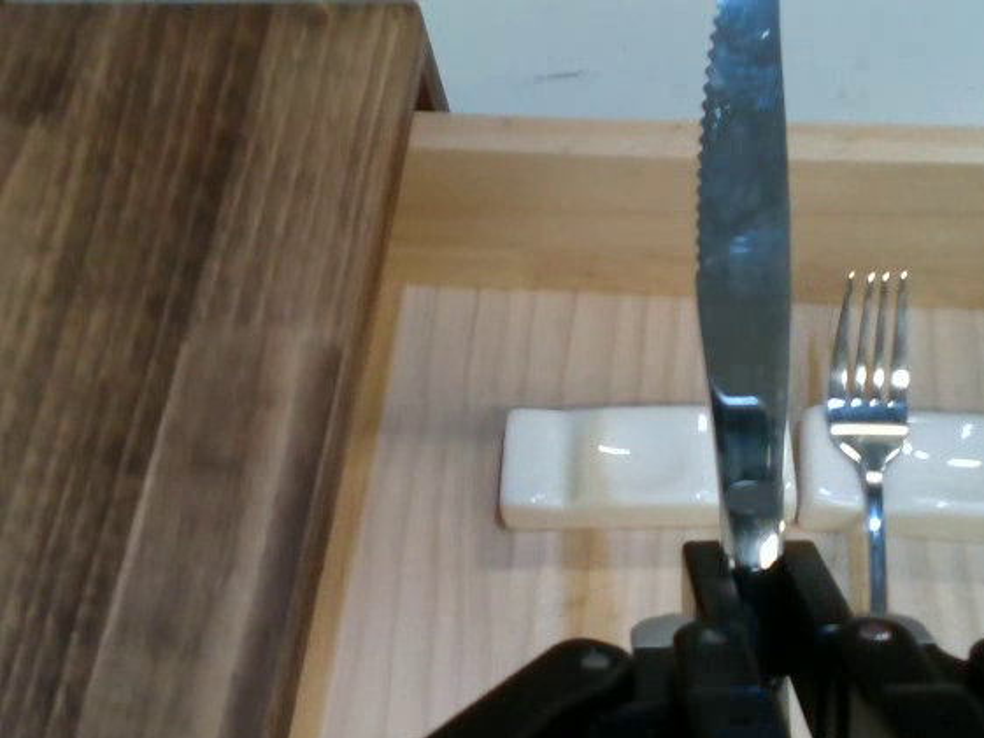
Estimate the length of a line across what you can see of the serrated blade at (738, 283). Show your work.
Physical size: about 1.4 cm
Edge pixels: (697, 283), (790, 283)
Size in the image = 790 - 697 = 93 px
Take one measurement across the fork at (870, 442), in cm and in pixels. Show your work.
Physical size: about 2.3 cm
Edge pixels: (834, 442), (902, 442)
Size in the image = 902 - 834 = 68 px
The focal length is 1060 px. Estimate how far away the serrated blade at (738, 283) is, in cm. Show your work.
Distance from the camera = focal length * physical size / size in the image = 1060 * 1.4 / 93 = 16.0 cm
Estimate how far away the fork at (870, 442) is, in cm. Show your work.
Distance from the camera = focal length * physical size / size in the image = 1060 * 2.3 / 68 = 35.9 cm
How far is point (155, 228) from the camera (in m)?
0.327
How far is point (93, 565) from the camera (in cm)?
28.3
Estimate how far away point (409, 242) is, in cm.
40.9
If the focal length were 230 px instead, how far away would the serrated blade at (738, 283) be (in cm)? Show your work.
Distance from the camera = focal length * physical size / size in the image = 230 * 1.4 / 93 = 3.5 cm
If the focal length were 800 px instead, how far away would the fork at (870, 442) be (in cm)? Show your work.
Distance from the camera = focal length * physical size / size in the image = 800 * 2.3 / 68 = 27.1 cm
